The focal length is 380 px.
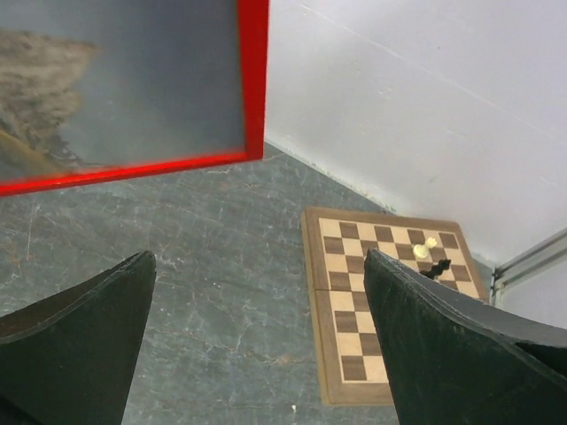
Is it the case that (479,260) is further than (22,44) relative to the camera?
Yes

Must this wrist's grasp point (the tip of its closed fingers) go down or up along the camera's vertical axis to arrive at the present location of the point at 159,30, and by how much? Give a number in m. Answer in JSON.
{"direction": "up", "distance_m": 0.141}

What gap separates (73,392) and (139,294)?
0.047m

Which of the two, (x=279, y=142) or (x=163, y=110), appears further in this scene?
(x=279, y=142)

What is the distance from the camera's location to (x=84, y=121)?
0.333 metres

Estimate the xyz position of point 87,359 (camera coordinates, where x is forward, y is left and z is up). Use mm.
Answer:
(89, 47, -35)

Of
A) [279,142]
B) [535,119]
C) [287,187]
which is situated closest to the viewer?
[535,119]

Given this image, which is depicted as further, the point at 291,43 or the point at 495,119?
the point at 291,43

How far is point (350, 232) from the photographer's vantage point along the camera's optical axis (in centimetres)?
60.8

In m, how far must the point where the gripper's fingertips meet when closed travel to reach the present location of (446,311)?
0.077

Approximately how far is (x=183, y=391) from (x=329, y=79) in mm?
484

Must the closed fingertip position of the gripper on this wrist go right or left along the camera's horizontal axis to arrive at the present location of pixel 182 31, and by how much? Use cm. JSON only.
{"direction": "left", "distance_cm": 6.0}

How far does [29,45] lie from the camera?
250 mm

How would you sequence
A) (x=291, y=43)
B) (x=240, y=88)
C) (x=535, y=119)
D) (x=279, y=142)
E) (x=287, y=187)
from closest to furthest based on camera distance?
(x=240, y=88) → (x=535, y=119) → (x=291, y=43) → (x=287, y=187) → (x=279, y=142)

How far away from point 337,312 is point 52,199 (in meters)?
0.425

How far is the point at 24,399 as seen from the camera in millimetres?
66

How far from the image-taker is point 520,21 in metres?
0.459

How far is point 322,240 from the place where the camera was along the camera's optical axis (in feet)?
1.914

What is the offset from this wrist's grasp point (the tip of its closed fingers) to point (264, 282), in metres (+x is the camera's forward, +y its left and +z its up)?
(0.395, 0.018, -0.081)

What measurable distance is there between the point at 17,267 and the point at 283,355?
35.3 centimetres

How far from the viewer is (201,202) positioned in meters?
0.588

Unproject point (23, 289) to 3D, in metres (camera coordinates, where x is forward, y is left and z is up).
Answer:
(0.442, 0.315, -0.094)

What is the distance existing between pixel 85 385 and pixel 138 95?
27.3 cm

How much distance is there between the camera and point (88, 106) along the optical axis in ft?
1.035

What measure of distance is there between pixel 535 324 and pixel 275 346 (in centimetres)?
44.8

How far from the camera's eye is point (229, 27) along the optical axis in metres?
0.260

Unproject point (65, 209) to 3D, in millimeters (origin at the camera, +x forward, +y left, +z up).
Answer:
(515, 305, 4)
